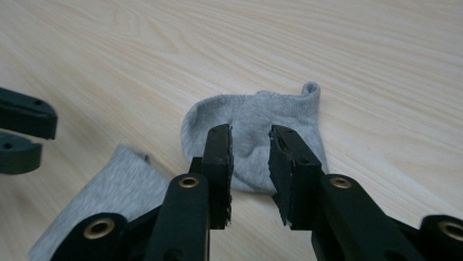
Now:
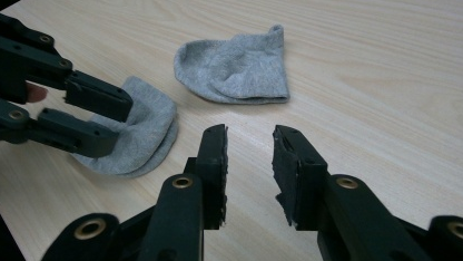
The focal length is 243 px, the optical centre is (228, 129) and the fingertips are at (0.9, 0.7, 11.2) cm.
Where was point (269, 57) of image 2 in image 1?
[303, 127]
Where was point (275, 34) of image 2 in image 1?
[311, 97]
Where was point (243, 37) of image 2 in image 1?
[269, 97]
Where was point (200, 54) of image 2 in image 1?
[213, 113]
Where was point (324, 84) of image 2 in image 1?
[371, 167]
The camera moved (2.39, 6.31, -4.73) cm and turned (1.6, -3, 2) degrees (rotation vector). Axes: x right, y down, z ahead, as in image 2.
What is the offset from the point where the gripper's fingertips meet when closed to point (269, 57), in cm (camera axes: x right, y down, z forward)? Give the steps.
Match in image 1: (303, 127)
Lens distortion: small
Corrected for the turn = (303, 127) rotated by (-1.6, 3, -2) degrees = (317, 131)
Shift in y = 131 − 57 = 74 px
Pixels from centre = 131 − 129 = 2 px
Depth = (focal length × move down − pixels from centre × move ahead) ÷ shift = (243 × 6.31 − 2 × (-4.73)) ÷ 74 = (1533.33 − (-9.46)) ÷ 74 = 1542.79 ÷ 74 = 20.8 cm
Right of the camera = (x − centre x) × depth ÷ focal length = (269 − 228) × 20.8 ÷ 243 = 3.5 cm
Down from the camera = (y − centre y) × depth ÷ focal length = (57 − 129) × 20.8 ÷ 243 = -6.2 cm
Offset = (right, down, depth) − fingertips = (3.5, -6.2, 20.8) − (0.9, 0.7, 11.2) = (2.6, -6.9, 9.6) cm
Between the fingers? no
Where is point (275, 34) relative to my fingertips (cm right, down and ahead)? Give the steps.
Match in image 1: (311, 97)
Lens distortion: small
Corrected for the turn = (311, 97) rotated by (-1.6, 3, -2) degrees = (324, 100)
Shift in y = 100 − 34 = 66 px
Pixels from centre = 100 − 129 = -29 px
Depth = (focal length × move down − pixels from centre × move ahead) ÷ shift = (243 × 6.31 − (-29) × (-4.73)) ÷ 66 = (1533.33 − 137.17) ÷ 66 = 1396.16 ÷ 66 = 21.2 cm
Right of the camera = (x − centre x) × depth ÷ focal length = (275 − 228) × 21.2 ÷ 243 = 4.1 cm
Down from the camera = (y − centre y) × depth ÷ focal length = (34 − 129) × 21.2 ÷ 243 = -8.3 cm
Offset = (right, down, depth) − fingertips = (4.1, -8.3, 21.2) − (0.9, 0.7, 11.2) = (3.2, -9.0, 10.0) cm
Between the fingers? no
